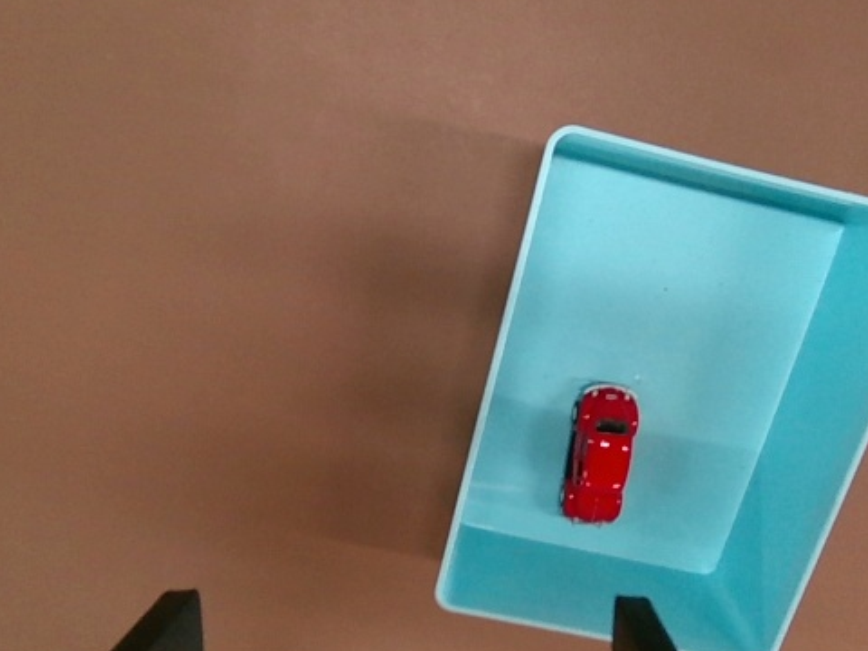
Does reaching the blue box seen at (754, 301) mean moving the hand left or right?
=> right
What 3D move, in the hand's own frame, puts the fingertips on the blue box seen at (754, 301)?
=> 22.8 cm to the right, 6.2 cm up and 34.9 cm forward
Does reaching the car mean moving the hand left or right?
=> right
